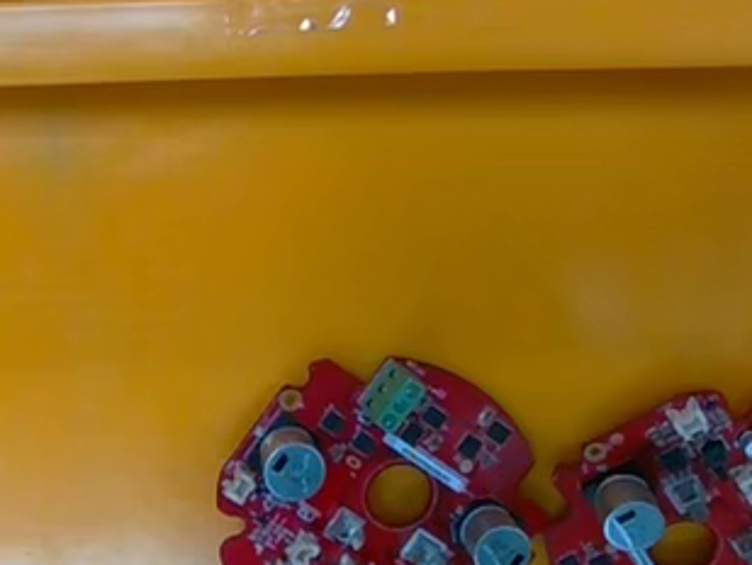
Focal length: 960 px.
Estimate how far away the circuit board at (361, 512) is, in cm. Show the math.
Actual size ≈ 8.6 cm
Opposite edges: (237, 517), (531, 507)
Apparent size = √((531 − 237)² + (517 − 507)²) = 294 px
Distance = focal length × actual size / apparent size = 960 × 8.6 / 294 = 28.1 cm
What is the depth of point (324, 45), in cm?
17.5
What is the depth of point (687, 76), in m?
0.239
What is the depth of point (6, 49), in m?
0.174
